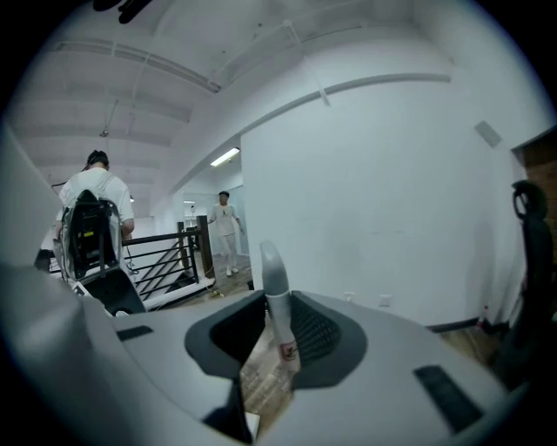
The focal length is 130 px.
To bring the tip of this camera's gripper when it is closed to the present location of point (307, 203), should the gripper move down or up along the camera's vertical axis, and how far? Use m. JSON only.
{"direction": "up", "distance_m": 0.215}

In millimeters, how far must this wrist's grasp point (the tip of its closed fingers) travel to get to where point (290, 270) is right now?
1143

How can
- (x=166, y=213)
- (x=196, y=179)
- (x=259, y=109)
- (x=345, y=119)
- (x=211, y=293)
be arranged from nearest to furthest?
(x=345, y=119)
(x=259, y=109)
(x=211, y=293)
(x=166, y=213)
(x=196, y=179)

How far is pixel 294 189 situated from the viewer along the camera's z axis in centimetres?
109.3

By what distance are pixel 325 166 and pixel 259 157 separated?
696 millimetres

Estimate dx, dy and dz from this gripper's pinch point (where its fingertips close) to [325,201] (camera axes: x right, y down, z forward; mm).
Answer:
(362, -219, 859)

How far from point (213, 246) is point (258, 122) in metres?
4.439

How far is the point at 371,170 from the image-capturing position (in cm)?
76.8

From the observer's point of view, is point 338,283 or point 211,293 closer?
point 338,283

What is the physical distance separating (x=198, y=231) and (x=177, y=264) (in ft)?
5.229

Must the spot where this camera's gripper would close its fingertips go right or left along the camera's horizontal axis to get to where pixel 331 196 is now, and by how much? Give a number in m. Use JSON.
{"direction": "right", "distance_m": 0.402}

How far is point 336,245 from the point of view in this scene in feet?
3.087

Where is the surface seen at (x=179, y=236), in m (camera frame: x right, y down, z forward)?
(-1.528, 0.204, 1.749)

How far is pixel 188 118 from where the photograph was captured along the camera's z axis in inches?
81.83

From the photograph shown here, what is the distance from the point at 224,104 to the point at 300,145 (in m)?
1.508

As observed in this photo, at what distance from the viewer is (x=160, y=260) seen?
8.063ft

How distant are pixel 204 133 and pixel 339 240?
2467mm

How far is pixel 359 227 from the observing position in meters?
0.847

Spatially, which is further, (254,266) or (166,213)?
(166,213)

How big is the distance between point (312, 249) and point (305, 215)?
0.931 feet

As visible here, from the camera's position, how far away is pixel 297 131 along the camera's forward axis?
102.9cm

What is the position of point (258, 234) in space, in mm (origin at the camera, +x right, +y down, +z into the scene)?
(-214, 119, 1352)

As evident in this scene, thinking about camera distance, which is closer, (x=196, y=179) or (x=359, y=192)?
(x=359, y=192)

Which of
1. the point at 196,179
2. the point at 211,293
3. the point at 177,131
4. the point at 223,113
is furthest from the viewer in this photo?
the point at 196,179

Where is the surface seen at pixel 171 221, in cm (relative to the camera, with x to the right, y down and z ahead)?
(-320.5, -4.9, 327.9)

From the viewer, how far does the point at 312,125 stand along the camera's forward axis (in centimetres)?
95.2

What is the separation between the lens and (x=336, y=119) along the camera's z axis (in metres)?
0.842
